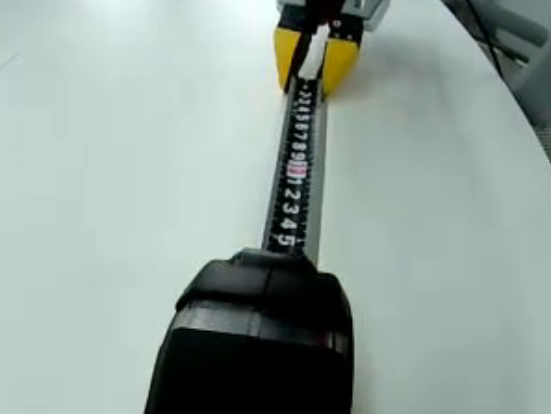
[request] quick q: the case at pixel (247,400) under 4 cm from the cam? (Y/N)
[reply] N
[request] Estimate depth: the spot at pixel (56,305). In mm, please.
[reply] ~174 mm
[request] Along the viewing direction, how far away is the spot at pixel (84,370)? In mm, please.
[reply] ~152 mm
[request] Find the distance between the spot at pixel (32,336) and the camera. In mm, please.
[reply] ~162 mm
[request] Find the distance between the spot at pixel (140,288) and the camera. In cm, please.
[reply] ~18.2 cm
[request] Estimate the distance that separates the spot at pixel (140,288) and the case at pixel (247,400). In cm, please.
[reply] ~13.4 cm
